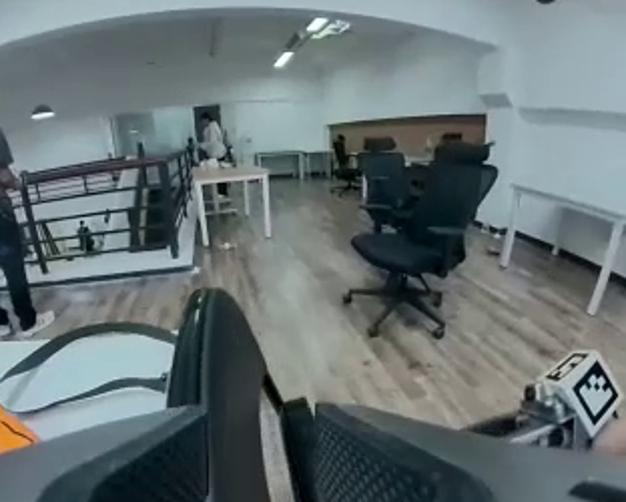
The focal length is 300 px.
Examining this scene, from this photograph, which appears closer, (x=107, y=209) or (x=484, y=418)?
(x=484, y=418)

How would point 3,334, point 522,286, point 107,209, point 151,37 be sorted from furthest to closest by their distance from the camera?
point 151,37 → point 107,209 → point 522,286 → point 3,334

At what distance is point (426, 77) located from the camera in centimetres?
421.7

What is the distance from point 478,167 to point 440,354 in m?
1.099

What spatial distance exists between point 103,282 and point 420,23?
3775 millimetres

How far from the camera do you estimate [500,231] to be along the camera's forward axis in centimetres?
357.9

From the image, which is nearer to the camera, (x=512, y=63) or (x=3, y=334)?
(x=3, y=334)

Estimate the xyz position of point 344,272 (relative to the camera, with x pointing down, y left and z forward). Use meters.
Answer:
(0.174, -0.262, 2.540)

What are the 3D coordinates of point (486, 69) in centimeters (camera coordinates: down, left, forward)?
(-208.6, -207.1, 310.1)

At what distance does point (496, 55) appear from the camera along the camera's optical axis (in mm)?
2918

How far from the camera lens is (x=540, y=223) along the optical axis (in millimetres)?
3138

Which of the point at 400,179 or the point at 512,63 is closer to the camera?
the point at 400,179

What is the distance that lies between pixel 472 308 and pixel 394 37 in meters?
4.667

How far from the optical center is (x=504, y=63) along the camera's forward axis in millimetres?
2866

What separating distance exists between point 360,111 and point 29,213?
17.850ft

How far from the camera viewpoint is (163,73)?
175.11 inches

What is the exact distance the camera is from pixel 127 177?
109.83 inches

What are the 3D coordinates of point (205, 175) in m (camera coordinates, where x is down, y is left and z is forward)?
(-0.842, 1.158, 3.130)

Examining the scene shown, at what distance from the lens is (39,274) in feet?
7.124

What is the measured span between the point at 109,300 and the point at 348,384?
1.873 metres

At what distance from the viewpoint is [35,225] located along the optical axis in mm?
2005

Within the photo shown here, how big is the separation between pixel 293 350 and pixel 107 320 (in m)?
1.319

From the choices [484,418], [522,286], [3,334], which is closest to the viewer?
[484,418]
